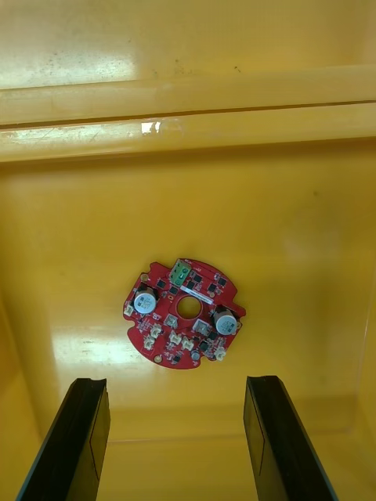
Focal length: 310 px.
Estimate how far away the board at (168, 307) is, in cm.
24.7
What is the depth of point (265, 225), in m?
0.23
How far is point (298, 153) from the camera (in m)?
0.21
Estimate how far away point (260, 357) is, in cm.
26.4
